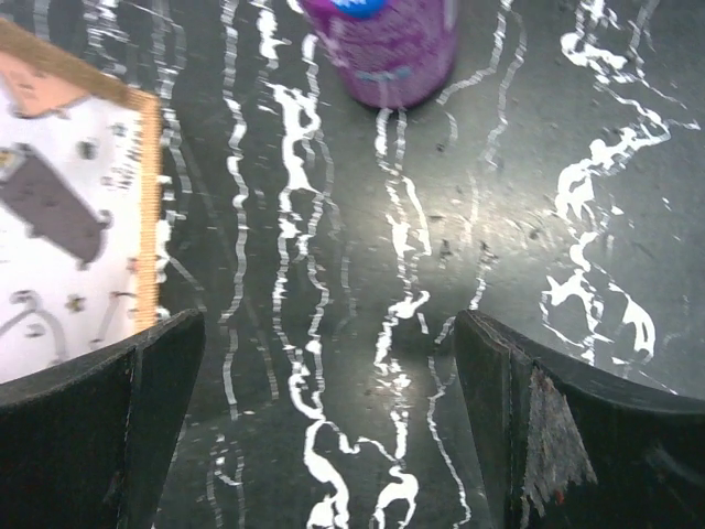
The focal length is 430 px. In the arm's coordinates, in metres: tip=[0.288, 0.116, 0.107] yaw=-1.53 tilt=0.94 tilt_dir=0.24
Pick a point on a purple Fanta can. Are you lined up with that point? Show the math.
Purple Fanta can: at (390, 49)
Spot straight below the gripper: (379, 305)
Offset right in the image ≈ 0.017 m
Offset up in the image ≈ 0.105 m
Image right, in the arm's axes = (cos(yaw), sin(yaw)) = (cos(-1.53), sin(-1.53)) = (0.041, -0.999)
Image up, in the arm's axes = (-sin(yaw), cos(yaw)) = (0.999, 0.041)
Move = offset right × image right + offset up × image up = 0.017 × (0.041, -0.999) + 0.105 × (0.999, 0.041) = (0.106, -0.013) m
Goal = tip + move = (0.288, 0.116) + (0.106, -0.013) = (0.394, 0.103) m
Length of the move = √(0.106² + (-0.013)²) = 0.107 m
Lined up (within 0.02 m)? 0.107 ≥ 0.02, so no
